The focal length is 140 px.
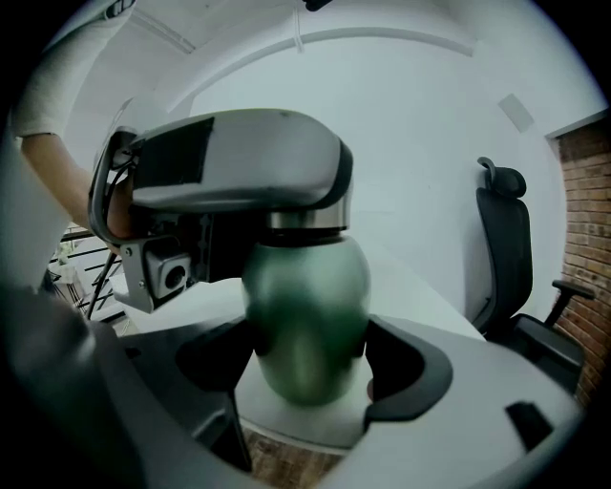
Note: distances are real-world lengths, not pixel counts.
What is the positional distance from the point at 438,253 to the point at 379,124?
634mm

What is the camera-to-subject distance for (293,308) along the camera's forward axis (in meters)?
0.068

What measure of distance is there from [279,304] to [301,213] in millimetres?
47

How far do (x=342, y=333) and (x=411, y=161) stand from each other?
0.720 meters

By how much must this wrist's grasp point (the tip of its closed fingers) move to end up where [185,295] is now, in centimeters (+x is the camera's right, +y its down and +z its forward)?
(-23.2, 4.7, 11.5)

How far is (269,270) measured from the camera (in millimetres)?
73

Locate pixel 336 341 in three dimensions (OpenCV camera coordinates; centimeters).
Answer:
(1.6, 5.6, 7.3)

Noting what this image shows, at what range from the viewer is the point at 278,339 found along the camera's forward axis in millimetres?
75

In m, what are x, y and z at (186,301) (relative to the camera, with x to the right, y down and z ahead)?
(-0.218, 0.102, 0.202)

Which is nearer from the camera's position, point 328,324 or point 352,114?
point 328,324

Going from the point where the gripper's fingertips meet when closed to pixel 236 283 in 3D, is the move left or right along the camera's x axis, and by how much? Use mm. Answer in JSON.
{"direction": "left", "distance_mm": 150}

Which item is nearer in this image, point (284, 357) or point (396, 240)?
point (284, 357)

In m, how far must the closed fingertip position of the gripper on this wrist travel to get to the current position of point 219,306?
0.175

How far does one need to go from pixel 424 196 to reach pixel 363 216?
286 millimetres

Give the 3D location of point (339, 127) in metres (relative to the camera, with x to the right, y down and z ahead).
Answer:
(0.139, -0.537, 0.552)

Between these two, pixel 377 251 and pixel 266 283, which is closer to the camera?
pixel 266 283

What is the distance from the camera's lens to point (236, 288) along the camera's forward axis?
262 mm

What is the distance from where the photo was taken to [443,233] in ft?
1.633

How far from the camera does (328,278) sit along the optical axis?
6.9 cm

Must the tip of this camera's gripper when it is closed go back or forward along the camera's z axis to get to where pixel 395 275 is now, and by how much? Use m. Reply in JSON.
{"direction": "forward", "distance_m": 0.178}

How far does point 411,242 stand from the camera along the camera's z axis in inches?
21.43

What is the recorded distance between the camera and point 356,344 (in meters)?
0.081

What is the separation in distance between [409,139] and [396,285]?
647 mm

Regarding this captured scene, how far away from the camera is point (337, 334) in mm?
72
